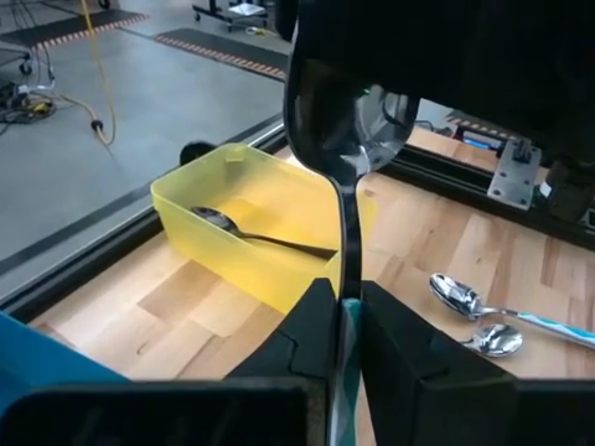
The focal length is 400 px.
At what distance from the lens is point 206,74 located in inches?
123.53

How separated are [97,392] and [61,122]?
109.52 inches

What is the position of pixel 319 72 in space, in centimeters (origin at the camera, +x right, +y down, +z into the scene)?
(0.5, -3.2, 8.6)

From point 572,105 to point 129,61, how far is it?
3656mm

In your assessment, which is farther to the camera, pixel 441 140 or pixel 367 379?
pixel 441 140

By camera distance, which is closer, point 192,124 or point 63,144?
point 63,144

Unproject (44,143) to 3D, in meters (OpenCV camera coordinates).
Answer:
(-1.359, -0.429, 2.182)

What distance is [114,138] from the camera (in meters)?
2.283

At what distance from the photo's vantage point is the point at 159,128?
242.6 centimetres

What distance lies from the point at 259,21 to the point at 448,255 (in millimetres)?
4355

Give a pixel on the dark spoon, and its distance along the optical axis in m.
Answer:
[345,186], 0.092 m

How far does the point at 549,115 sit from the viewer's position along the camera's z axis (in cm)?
9.4

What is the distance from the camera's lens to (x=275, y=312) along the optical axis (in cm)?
34.9

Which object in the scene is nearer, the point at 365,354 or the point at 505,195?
the point at 365,354

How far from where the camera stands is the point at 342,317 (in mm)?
89

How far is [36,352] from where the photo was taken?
0.824 feet

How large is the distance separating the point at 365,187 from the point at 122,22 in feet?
14.347

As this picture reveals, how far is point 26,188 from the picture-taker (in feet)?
6.106
